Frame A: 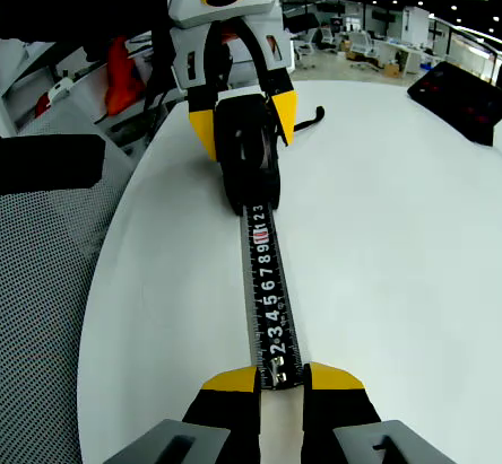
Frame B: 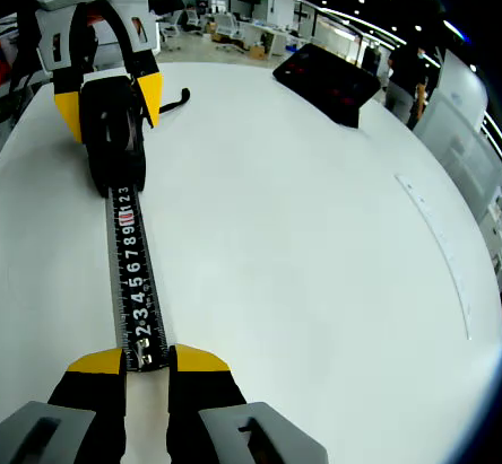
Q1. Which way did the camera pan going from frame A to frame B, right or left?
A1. Right.

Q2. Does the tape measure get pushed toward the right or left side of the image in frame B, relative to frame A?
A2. Left.

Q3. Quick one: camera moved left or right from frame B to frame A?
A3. Left.

